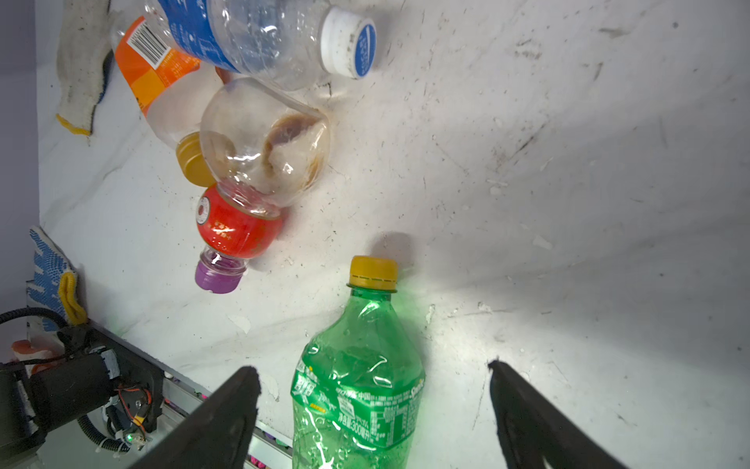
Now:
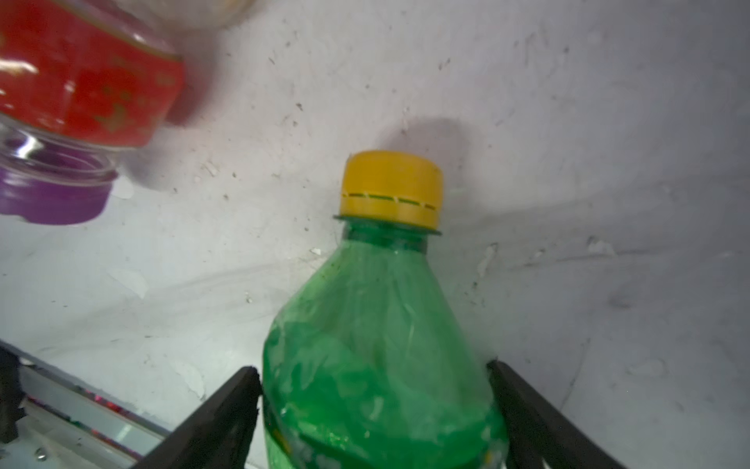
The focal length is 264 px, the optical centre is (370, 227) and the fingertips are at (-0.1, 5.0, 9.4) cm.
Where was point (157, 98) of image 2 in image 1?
[272, 235]
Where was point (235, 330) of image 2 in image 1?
[298, 354]
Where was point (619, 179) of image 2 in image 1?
[487, 273]
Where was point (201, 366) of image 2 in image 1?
[277, 377]
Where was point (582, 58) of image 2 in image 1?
[461, 216]
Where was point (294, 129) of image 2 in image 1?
[332, 243]
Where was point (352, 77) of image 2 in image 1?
[359, 219]
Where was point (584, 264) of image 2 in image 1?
[478, 317]
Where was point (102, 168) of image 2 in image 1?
[241, 266]
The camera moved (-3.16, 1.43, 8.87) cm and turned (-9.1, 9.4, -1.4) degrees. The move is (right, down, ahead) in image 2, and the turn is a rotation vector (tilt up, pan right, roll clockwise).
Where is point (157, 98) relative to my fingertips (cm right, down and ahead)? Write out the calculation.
Match in image 1: (272, 235)
Lens distortion: small, but non-square pixels can throw off triangulation
Estimated depth ~ 8.5 cm
Right of the camera ~ -6.9 cm
Down from the camera ~ -3.9 cm
From the fingertips = (right, down, depth) - fingertips = (-6.9, -3.9, 8.5) - (-0.1, 5.0, 9.4) = (-6.8, -8.9, -0.9) cm
Would the fingertips close on that exact spot? no
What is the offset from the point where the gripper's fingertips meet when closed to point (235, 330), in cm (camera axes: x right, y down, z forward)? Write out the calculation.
Match in image 1: (298, 354)
Lens distortion: small, but non-square pixels can throw off triangulation
Estimated depth ~ 12.7 cm
Right of the camera ~ -6.5 cm
Down from the camera ~ 4.7 cm
From the fingertips = (right, down, depth) - fingertips = (-6.5, 4.7, 12.7) - (-0.1, 5.0, 9.4) = (-6.4, -0.3, 3.3) cm
Would the fingertips close on that exact spot? no
